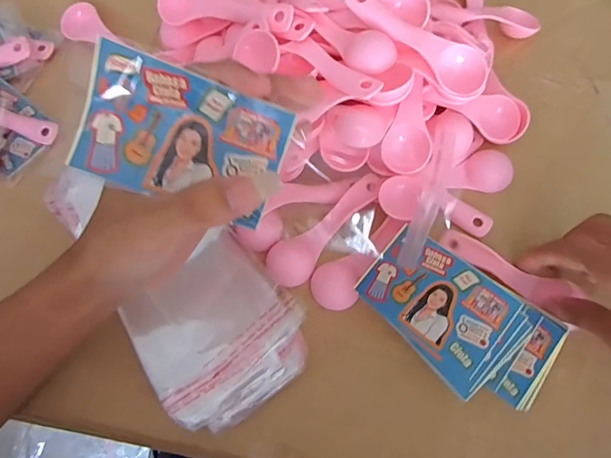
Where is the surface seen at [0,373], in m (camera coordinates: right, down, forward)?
(-0.178, 0.084, 0.249)

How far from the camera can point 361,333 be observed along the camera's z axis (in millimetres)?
296

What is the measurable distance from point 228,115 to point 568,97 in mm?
300

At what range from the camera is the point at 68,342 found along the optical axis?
0.257 metres

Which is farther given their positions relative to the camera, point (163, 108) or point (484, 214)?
point (484, 214)

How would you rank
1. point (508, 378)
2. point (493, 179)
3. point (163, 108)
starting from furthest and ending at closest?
point (493, 179)
point (508, 378)
point (163, 108)

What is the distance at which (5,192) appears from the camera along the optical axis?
0.351 meters

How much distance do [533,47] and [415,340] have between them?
281 millimetres

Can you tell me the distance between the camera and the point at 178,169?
19.7 centimetres

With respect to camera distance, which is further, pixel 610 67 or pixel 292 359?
pixel 610 67

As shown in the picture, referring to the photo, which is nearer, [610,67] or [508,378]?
[508,378]

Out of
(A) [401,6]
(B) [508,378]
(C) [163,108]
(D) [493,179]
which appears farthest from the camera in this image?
(D) [493,179]

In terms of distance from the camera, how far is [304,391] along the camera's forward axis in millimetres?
289

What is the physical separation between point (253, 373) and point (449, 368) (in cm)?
12.5

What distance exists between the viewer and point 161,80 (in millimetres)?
186

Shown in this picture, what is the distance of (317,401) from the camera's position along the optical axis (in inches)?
11.33

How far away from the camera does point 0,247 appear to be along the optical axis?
1.136 feet

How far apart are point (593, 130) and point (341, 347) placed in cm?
26.8

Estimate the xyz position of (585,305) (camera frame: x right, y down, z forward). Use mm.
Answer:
(173, 47, 246)

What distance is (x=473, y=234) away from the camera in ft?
1.004

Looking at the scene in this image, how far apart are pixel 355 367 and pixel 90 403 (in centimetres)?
18.3

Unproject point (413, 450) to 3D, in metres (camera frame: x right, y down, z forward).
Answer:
(0.072, 0.147, 0.270)
